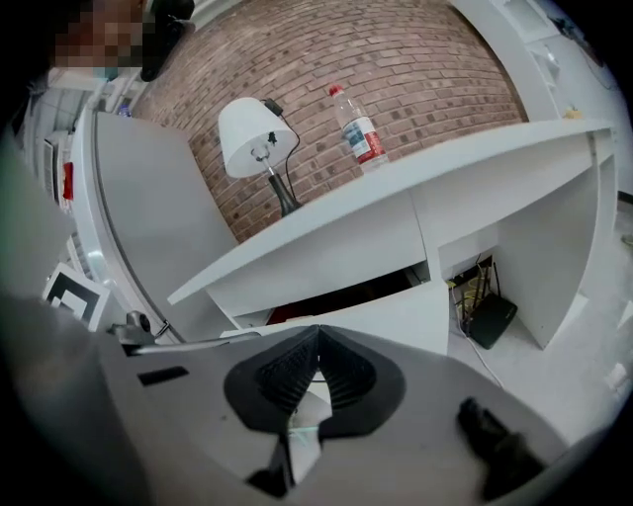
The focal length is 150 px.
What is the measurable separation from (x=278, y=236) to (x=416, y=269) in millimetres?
176

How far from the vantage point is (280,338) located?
0.271 feet

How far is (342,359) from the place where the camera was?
0.247ft

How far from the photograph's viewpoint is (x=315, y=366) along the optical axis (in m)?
0.10

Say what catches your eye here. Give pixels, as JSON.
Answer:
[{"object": "black box", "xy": [493, 321]}]

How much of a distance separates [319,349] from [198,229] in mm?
655

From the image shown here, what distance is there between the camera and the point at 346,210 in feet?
0.21

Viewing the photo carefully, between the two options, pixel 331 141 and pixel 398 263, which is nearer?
pixel 398 263

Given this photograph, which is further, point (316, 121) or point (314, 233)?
point (316, 121)

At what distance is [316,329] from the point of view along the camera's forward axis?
0.10 metres

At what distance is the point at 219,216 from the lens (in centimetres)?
64.0

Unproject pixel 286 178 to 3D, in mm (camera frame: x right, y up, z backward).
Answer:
(-162, 336, -643)

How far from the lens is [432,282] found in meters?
0.13

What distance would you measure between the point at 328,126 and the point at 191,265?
0.78 metres

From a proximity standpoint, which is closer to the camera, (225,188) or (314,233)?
(314,233)

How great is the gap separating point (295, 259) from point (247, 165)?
1.334ft

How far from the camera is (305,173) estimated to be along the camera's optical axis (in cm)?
63.1

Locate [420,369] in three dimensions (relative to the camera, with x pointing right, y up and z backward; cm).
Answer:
(4.1, -4.9, -4.5)
